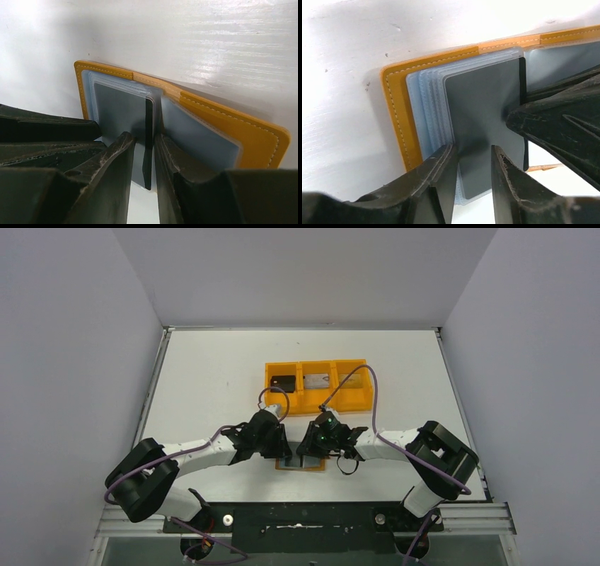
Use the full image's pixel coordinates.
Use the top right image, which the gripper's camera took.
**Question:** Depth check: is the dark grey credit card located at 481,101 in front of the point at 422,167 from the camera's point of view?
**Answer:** Nope.

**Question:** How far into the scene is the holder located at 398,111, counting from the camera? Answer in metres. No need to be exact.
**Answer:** 0.14 metres.

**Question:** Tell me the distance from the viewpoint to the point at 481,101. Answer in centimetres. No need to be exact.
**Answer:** 15 centimetres.

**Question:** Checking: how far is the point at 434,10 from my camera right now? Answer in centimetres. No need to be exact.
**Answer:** 14 centimetres.

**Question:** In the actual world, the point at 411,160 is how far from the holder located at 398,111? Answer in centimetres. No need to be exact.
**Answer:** 3 centimetres.

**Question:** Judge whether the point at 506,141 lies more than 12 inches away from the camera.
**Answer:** Nope.

